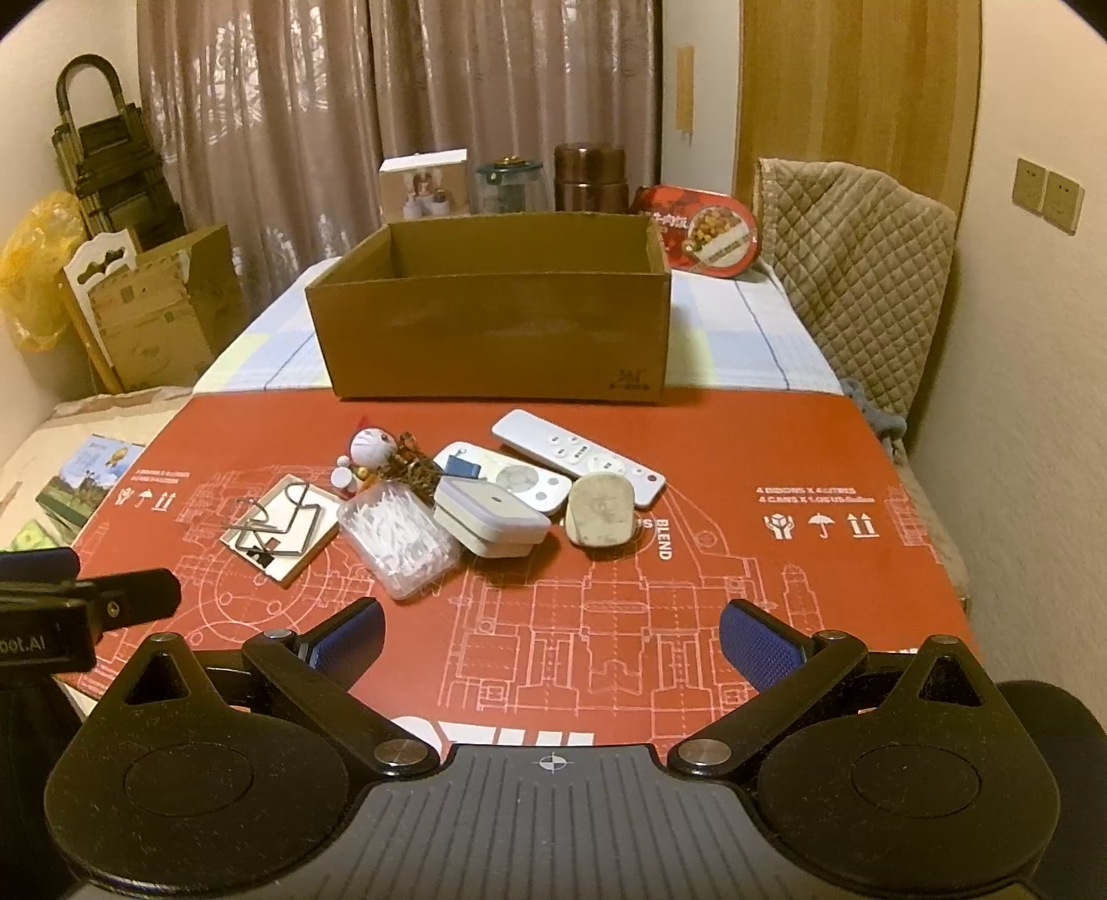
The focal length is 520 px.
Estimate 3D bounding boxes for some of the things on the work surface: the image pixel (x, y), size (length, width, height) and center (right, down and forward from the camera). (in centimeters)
white plastic box: [488, 519], [6.1, 4.9, 5.6], [-4.1, 5.1, 33.5] cm

